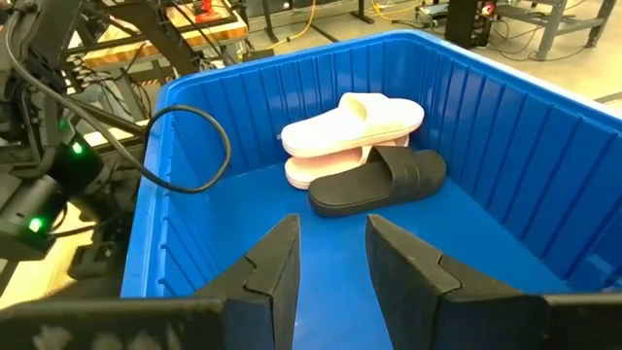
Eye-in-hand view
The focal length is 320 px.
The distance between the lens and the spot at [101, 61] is 1501 millimeters.
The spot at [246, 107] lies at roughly 547 millimeters from the camera.
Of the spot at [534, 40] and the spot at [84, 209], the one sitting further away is the spot at [534, 40].
